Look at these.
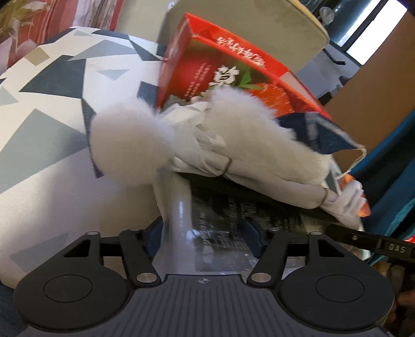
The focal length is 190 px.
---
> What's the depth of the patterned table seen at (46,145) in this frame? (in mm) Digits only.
161
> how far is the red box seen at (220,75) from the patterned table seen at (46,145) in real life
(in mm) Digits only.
226
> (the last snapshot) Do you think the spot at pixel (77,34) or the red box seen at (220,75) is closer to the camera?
red box seen at (220,75)
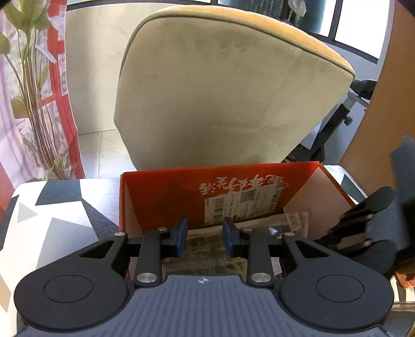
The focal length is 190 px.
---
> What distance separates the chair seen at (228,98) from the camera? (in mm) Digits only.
263
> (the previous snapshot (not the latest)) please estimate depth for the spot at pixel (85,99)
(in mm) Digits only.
223
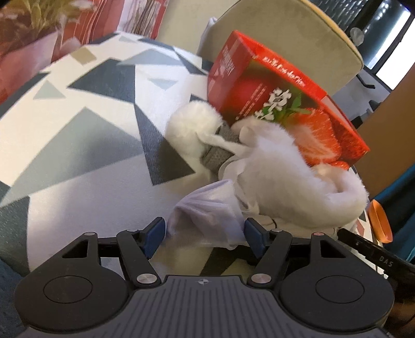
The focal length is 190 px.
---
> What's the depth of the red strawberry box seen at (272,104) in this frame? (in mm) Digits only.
242
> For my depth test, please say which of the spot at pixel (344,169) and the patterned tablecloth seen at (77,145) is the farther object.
spot at pixel (344,169)
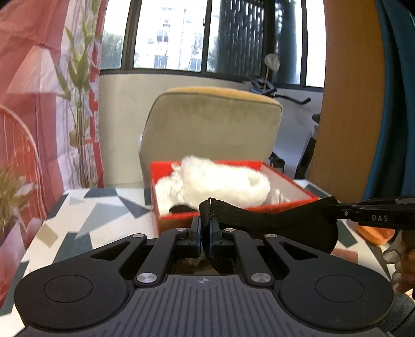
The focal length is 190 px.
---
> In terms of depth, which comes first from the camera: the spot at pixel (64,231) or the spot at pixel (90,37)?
spot at pixel (64,231)
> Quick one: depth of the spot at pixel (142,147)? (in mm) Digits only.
606
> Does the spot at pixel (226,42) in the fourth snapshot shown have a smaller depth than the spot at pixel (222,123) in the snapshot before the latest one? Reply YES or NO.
NO
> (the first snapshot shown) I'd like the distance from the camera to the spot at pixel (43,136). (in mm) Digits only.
163
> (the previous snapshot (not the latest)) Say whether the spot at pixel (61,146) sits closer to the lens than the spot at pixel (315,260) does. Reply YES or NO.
NO
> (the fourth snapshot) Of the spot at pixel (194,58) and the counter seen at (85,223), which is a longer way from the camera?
spot at pixel (194,58)
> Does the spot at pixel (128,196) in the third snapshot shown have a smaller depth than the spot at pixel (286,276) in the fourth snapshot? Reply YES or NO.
NO
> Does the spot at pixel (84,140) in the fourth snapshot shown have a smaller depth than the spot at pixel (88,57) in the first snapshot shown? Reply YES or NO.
NO
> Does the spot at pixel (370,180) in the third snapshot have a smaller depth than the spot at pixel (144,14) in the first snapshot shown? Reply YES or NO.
YES
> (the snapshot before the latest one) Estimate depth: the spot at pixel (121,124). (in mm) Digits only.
220
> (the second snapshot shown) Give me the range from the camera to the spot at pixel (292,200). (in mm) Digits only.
337
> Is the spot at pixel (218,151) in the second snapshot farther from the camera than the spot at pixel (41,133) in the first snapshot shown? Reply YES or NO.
YES
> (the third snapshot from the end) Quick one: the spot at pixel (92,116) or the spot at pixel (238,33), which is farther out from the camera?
spot at pixel (92,116)
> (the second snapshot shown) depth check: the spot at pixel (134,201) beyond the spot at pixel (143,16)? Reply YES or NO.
NO
